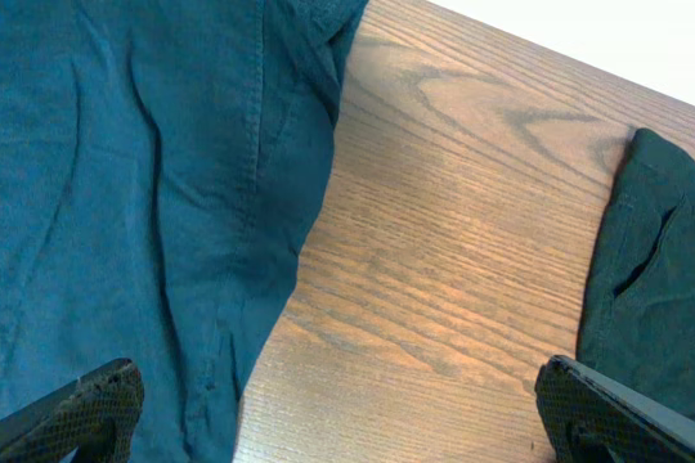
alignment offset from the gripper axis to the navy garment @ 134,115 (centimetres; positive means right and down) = -12.7, -2.5
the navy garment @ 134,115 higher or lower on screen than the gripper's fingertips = higher
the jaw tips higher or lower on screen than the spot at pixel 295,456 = higher
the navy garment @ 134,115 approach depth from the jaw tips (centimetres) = 18.9
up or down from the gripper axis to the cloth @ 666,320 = down
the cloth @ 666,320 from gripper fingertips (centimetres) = 42.2
